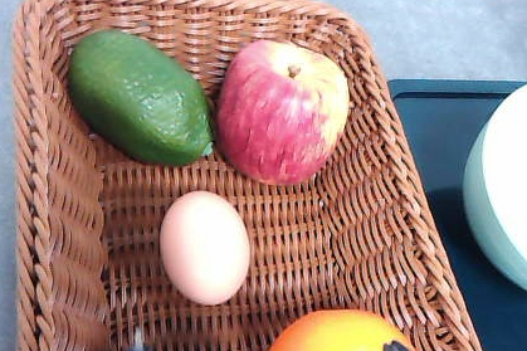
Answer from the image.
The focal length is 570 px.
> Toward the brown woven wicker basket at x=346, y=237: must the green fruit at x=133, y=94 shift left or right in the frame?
right
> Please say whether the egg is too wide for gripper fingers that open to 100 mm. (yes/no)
No
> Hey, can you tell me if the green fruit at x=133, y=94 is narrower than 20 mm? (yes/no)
No
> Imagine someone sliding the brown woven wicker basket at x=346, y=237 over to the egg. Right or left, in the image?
left
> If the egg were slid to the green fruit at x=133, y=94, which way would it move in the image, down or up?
up
